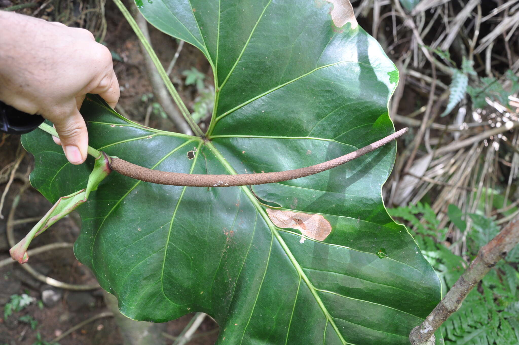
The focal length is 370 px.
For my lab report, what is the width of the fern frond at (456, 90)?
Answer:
26 mm
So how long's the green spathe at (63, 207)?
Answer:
119 mm
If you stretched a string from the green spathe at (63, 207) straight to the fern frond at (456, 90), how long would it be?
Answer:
573 mm
